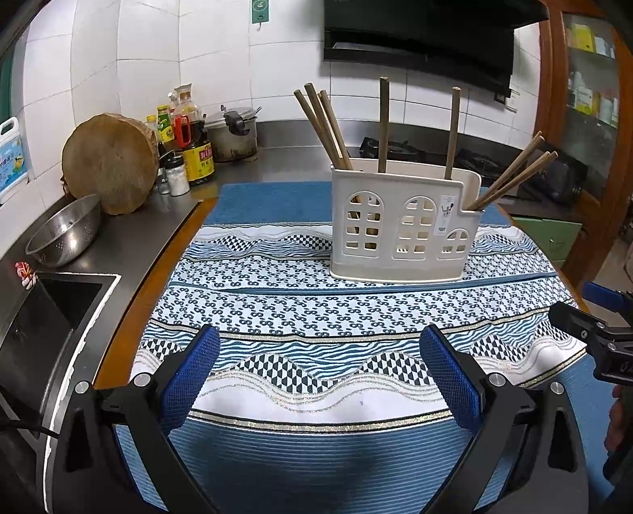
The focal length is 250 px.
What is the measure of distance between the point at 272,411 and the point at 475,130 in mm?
1348

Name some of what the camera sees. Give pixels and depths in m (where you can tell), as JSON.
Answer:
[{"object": "steel colander", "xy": [66, 233]}, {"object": "round wooden chopping block", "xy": [111, 164]}, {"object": "blue patterned tablecloth", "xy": [317, 314], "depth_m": 0.286}, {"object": "dark sink", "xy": [53, 309]}, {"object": "cream plastic utensil holder", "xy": [401, 229], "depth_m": 0.272}, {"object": "pot", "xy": [233, 134]}]

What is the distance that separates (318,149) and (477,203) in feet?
2.658

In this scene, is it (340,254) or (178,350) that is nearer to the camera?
(178,350)

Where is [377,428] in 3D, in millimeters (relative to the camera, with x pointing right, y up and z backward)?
(54, -154, -179)

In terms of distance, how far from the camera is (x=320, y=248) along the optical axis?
38.3cm

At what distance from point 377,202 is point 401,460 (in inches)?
10.12

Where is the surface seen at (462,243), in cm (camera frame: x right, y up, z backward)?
(18.8, 1.7, -28.2)

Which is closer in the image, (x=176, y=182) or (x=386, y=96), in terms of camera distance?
(x=386, y=96)

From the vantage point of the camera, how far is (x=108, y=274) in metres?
0.360

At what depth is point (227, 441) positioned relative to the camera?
16.7 centimetres

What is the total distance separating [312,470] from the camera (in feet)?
0.493

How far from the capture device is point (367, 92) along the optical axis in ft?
2.847

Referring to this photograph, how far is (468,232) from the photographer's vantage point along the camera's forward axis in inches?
10.72

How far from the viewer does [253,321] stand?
0.900 feet

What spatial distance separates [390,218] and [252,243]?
224 mm

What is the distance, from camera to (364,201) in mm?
260

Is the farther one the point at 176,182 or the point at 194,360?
the point at 176,182
